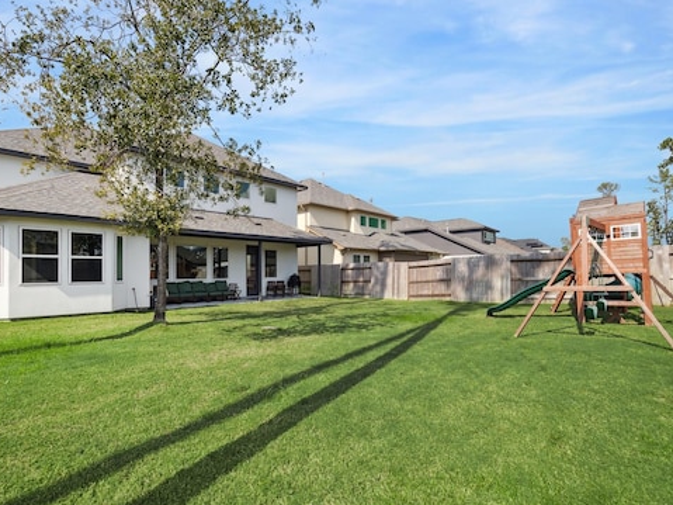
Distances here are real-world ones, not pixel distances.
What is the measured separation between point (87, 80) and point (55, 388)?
20.5 ft

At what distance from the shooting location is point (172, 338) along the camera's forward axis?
847 cm

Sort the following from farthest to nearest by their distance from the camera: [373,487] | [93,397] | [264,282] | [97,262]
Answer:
[264,282] > [97,262] > [93,397] > [373,487]

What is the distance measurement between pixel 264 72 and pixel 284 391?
26.3 ft

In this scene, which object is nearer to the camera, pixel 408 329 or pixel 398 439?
pixel 398 439

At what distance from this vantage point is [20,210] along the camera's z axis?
10.9 metres

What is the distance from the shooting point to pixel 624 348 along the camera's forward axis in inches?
294

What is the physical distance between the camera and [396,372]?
5763 mm

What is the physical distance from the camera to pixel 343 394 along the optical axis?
4.70 meters

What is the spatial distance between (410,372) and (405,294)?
50.2 feet

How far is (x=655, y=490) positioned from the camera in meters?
2.85

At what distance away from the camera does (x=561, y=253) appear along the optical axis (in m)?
16.6

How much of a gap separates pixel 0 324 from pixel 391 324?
34.2ft

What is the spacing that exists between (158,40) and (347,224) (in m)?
24.8

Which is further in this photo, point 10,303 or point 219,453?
point 10,303

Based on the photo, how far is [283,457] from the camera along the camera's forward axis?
313cm

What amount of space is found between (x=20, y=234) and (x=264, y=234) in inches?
389

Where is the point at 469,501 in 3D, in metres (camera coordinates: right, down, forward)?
(0.82, 1.56, 2.64)

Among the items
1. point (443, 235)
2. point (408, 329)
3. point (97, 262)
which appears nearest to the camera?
point (408, 329)

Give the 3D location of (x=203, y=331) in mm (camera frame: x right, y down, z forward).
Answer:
(-3203, 1886, 9567)

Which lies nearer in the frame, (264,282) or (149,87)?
(149,87)

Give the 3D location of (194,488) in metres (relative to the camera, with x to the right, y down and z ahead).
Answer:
(-0.95, 1.58, 2.65)

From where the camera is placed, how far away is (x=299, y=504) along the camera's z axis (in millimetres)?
2541
